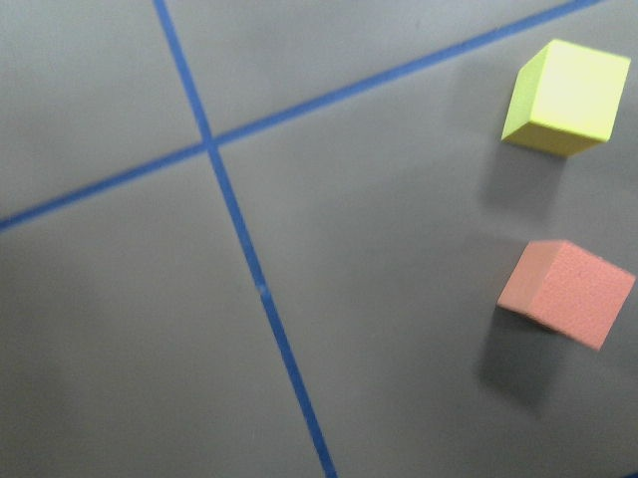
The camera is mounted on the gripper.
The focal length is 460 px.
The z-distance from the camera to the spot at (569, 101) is 0.338 meters.
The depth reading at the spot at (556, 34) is 0.397 meters.
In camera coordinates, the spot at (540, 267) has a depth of 0.353 meters.
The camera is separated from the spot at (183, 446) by 0.403 meters.
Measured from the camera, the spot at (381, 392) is 0.399 meters away.
